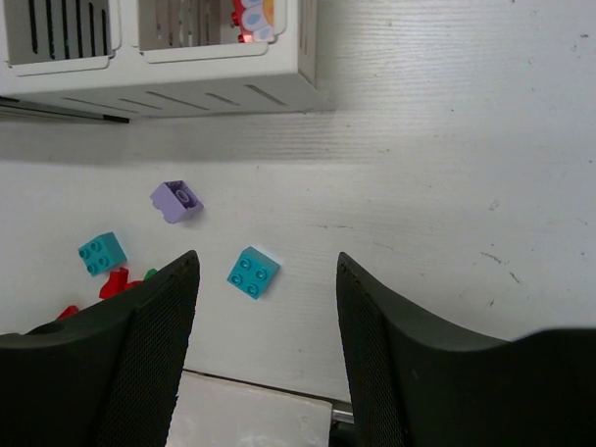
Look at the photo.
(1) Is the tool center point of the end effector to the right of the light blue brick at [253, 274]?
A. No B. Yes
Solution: B. Yes
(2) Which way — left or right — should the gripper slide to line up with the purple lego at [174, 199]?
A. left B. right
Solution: A. left
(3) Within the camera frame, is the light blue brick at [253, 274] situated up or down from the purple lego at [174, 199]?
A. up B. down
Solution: B. down
